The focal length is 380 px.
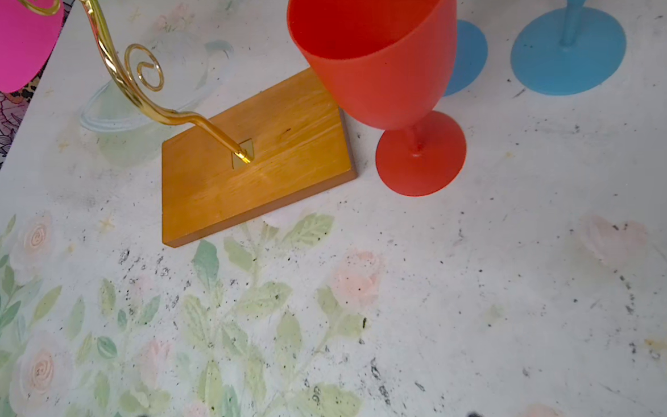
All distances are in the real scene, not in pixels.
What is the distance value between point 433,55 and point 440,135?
0.14 m

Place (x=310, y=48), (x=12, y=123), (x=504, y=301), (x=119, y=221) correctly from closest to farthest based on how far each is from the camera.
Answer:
(x=310, y=48), (x=504, y=301), (x=119, y=221), (x=12, y=123)

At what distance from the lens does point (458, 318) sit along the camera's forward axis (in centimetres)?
28.3

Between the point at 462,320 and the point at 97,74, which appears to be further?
the point at 97,74

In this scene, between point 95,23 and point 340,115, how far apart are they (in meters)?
0.20

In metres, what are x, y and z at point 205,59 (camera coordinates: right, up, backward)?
(-0.166, 0.177, -0.484)

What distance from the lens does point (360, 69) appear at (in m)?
0.18

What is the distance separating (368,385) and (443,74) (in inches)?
8.27

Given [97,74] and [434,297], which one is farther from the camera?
[97,74]

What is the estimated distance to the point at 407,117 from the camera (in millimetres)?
232

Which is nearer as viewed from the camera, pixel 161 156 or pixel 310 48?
pixel 310 48

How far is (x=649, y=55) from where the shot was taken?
29.5 cm

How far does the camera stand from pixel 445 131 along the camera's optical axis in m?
0.33

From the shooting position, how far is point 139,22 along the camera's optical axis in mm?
571

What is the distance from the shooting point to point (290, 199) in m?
0.35

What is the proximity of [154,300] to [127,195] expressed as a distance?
142 mm

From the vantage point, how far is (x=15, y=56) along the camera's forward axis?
24.7 cm

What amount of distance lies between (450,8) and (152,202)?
14.94 inches

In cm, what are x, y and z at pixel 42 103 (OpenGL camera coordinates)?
(-49.0, 16.4, -61.1)

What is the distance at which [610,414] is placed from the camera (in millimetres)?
237

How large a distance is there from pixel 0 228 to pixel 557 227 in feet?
2.33

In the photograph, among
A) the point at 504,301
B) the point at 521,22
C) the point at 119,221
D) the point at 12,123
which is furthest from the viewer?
the point at 12,123

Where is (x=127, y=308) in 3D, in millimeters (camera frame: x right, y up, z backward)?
(-227, -103, -401)
